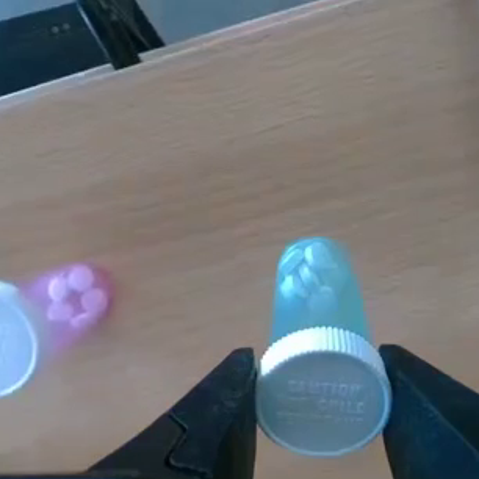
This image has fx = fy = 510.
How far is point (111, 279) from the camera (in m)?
0.179
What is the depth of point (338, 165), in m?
0.171
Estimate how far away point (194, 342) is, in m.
0.183
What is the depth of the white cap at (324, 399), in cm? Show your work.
Physical size ≈ 2.5 cm
Edge pixels: (324, 327), (324, 456)
Size in pixels = 456 − 327 = 129 px
Distance from the camera = focal length × physical size ÷ size in pixels = 510 × 2.5 ÷ 129 = 9.9 cm
